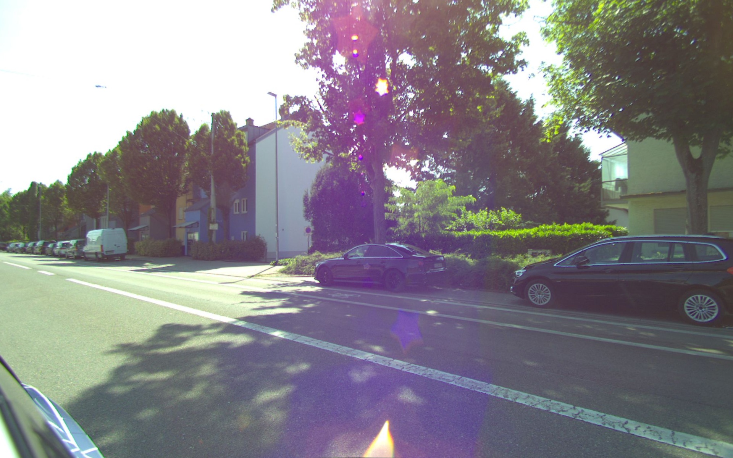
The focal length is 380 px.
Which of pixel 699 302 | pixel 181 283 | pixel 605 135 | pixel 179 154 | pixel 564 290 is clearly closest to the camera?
pixel 699 302

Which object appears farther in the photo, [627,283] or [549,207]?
[549,207]

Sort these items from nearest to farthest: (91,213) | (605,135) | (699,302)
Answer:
1. (699,302)
2. (605,135)
3. (91,213)

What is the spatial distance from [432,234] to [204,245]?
1851 cm

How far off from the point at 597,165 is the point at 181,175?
43.5 metres

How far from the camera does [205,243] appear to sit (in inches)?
1255

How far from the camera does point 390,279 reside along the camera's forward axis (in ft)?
37.3

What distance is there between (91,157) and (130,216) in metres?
13.0

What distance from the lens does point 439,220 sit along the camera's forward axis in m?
17.8

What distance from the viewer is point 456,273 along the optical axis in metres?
12.7

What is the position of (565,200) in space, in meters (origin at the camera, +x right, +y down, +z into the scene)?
(20.62, -2.62, 38.42)

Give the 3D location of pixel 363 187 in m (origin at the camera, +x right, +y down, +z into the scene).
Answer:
(0.14, -2.21, 21.64)

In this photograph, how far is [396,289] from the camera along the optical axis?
37.1ft

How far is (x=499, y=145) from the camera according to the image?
32.0 m

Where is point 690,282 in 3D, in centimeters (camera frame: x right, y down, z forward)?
(596, 96, 689)

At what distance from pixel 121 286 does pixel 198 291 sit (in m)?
3.57

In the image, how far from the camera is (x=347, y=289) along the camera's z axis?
491 inches

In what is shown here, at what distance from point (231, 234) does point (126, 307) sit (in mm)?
24982

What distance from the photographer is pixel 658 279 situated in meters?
7.21

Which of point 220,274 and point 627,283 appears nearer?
point 627,283

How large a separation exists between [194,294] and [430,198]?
44.9 feet

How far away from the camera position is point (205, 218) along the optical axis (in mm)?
31940

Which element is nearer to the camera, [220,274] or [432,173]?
[220,274]
